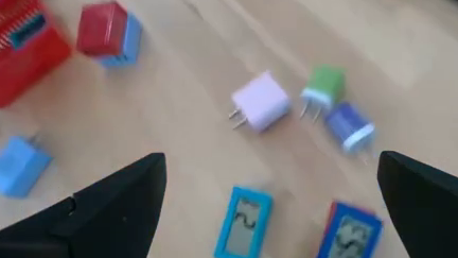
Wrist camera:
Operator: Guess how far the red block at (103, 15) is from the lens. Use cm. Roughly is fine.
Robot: about 38 centimetres
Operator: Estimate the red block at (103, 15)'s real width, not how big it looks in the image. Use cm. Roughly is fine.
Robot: about 5 centimetres
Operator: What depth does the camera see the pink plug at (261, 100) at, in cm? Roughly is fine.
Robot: about 32 centimetres
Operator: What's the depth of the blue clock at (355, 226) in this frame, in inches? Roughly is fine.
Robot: about 10 inches
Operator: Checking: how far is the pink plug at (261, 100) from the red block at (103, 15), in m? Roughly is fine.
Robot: about 0.21 metres
